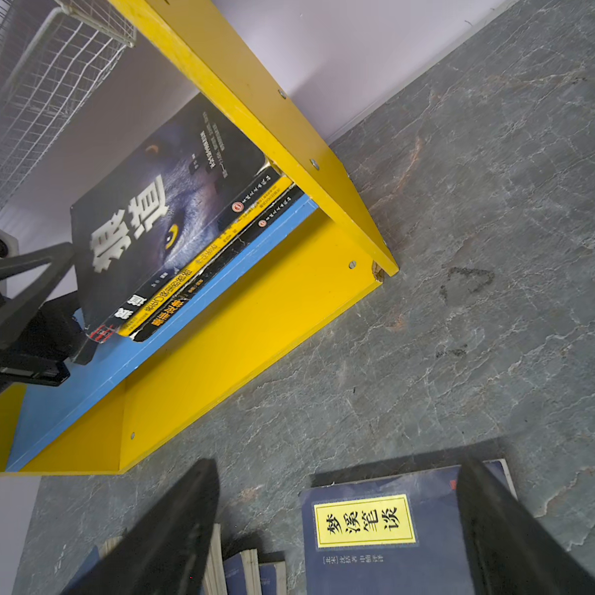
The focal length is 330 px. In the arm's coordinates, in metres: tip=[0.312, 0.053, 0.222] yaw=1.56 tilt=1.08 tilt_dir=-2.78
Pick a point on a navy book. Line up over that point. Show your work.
Navy book: at (382, 527)
Where the gripper would land: (493, 477)
Gap right in the picture ~ -0.088 m
Gap up in the picture ~ -0.032 m
Picture right, in the arm's axes = (cos(yaw), sin(yaw)) = (cos(1.56), sin(1.56)) = (0.011, 1.000)
Picture up, in the arm's axes = (-sin(yaw), cos(yaw)) = (-1.000, 0.011)
Move = gap right * picture right + gap up * picture up = -0.088 * (0.011, 1.000) + (-0.032) * (-1.000, 0.011) = (0.031, -0.088) m
Target = tip + move = (0.312, 0.053) + (0.031, -0.088) = (0.343, -0.035) m
Distance to move = sqrt(0.031**2 + (-0.088)**2) = 0.093 m
Already lined up (within 0.02 m)? 0.093 >= 0.02, so no
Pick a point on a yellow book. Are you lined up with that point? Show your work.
Yellow book: at (283, 182)
Where the gripper would land: (493, 477)
Gap right in the picture ~ -0.071 m
Gap up in the picture ~ 0.179 m
Picture right, in the arm's axes = (cos(yaw), sin(yaw)) = (cos(1.56), sin(1.56)) = (0.011, 1.000)
Picture up, in the arm's axes = (-sin(yaw), cos(yaw)) = (-1.000, 0.011)
Move = gap right * picture right + gap up * picture up = -0.071 * (0.011, 1.000) + 0.179 * (-1.000, 0.011) = (-0.180, -0.069) m
Target = tip + move = (0.312, 0.053) + (-0.180, -0.069) = (0.132, -0.016) m
Distance to move = sqrt((-0.180)**2 + (-0.069)**2) = 0.193 m
Lined up (within 0.02 m)? 0.193 >= 0.02, so no
